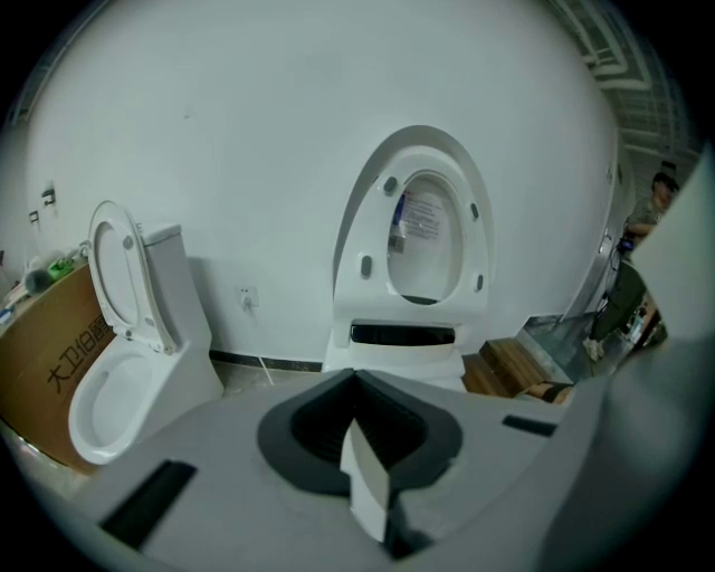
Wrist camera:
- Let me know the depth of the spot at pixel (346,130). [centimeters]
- Approximately 34.2 centimeters
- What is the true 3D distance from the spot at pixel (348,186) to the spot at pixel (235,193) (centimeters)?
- Approximately 32.3 centimeters
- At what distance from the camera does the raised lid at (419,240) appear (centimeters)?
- Approximately 40.8 centimeters
